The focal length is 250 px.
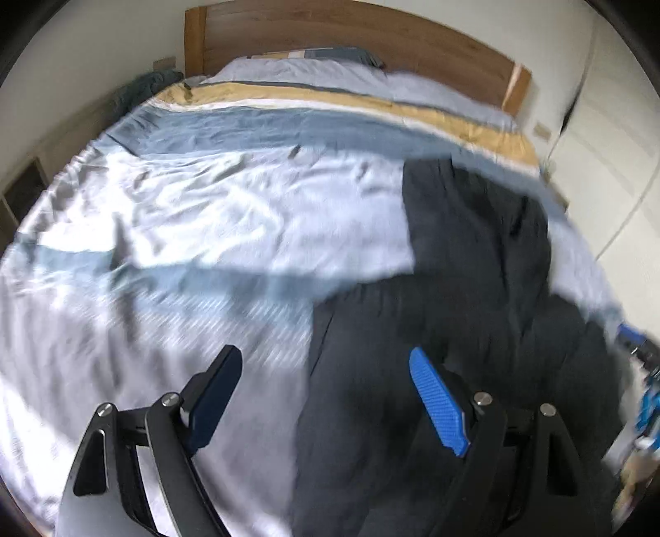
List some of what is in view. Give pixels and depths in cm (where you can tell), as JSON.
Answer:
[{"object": "pillow", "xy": [337, 53]}, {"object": "wide bed", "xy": [174, 215], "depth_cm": 32.9}]

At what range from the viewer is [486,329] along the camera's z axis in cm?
24.0

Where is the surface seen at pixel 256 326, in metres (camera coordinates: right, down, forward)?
(-0.072, 0.047, 0.249)

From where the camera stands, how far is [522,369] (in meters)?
0.223

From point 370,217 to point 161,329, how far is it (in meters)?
0.318

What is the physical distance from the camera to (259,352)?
233 mm

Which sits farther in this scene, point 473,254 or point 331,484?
point 473,254

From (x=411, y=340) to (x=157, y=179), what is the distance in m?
0.491

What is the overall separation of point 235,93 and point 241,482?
3.461 feet

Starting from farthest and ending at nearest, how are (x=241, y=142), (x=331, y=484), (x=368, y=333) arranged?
(x=241, y=142), (x=368, y=333), (x=331, y=484)

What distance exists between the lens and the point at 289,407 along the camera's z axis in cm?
20.7

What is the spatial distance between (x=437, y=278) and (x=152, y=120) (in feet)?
2.920

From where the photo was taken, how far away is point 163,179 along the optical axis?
1.236ft

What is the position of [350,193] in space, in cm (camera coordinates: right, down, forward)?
(3.7, -14.3, 40.5)

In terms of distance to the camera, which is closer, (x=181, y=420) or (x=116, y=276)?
(x=181, y=420)

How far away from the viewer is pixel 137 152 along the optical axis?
1.426 ft

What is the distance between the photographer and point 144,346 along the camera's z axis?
20.9 centimetres

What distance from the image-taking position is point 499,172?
0.656m
